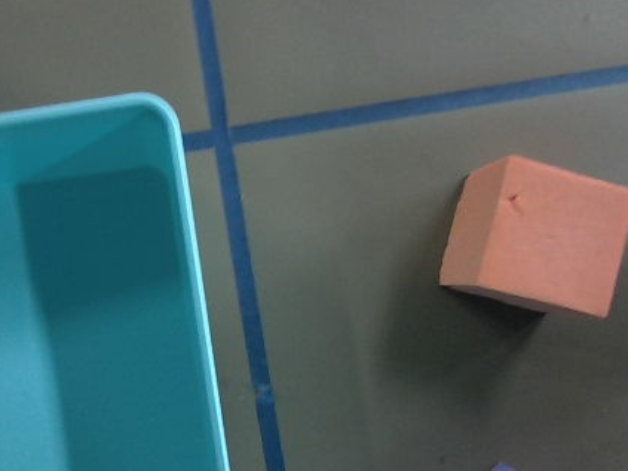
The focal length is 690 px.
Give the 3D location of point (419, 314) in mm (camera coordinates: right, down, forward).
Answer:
(57, 43, 377)

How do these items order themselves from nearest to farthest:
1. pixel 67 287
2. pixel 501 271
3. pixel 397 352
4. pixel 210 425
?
pixel 210 425 < pixel 501 271 < pixel 67 287 < pixel 397 352

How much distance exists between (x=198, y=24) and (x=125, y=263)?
0.435 ft

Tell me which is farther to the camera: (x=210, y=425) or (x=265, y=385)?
(x=265, y=385)

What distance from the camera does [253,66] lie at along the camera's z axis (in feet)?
1.214

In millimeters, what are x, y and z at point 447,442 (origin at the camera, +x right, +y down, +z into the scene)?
(72, 112, 376)

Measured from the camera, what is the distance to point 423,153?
1.250ft

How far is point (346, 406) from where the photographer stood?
36.9cm

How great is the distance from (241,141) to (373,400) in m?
0.156

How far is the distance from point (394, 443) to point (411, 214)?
0.124 m

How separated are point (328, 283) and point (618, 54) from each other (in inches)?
8.01

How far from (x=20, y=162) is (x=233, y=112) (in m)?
0.114

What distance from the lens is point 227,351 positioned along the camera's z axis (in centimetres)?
36.2

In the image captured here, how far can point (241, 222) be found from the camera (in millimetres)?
366

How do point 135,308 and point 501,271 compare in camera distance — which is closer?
point 501,271

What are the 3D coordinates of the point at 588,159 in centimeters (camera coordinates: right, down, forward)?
(14.9, -4.1, 39.4)

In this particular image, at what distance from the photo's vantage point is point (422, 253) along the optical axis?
1.241 feet

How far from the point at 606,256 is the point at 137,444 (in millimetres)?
248

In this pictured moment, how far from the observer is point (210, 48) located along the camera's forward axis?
14.46 inches

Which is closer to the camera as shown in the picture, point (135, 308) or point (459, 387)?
point (135, 308)

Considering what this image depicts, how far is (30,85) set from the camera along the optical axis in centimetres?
35.3

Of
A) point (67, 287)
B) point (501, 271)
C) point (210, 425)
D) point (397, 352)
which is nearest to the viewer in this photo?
point (210, 425)

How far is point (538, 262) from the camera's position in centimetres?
32.6
